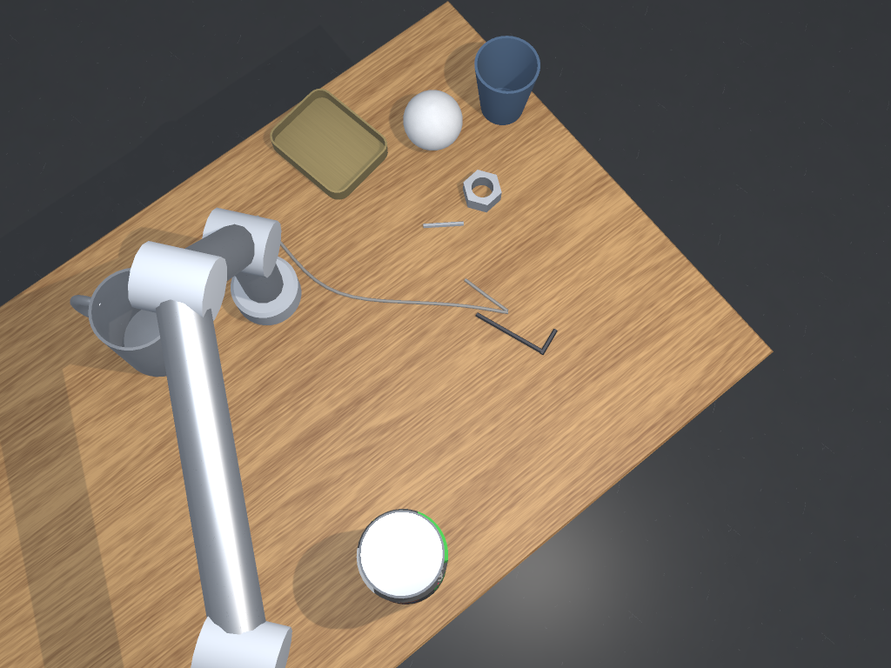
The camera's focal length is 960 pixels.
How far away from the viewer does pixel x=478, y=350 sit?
Pixel x=478, y=350 is at a depth of 103.4 centimeters.

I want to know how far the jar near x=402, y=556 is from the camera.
The camera is separated from the jar near x=402, y=556 by 83.1 centimeters.

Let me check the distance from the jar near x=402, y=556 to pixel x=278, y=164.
Measured point to point, the jar near x=402, y=556 and pixel x=278, y=164 are 49.2 centimeters apart.

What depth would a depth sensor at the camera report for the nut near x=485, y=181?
In camera coordinates, the nut near x=485, y=181 has a depth of 107.9 centimeters.

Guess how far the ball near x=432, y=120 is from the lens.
In this image, the depth of the ball near x=432, y=120 is roughly 104.2 centimeters.

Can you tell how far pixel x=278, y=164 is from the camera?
The camera is separated from pixel x=278, y=164 by 109.4 centimeters.

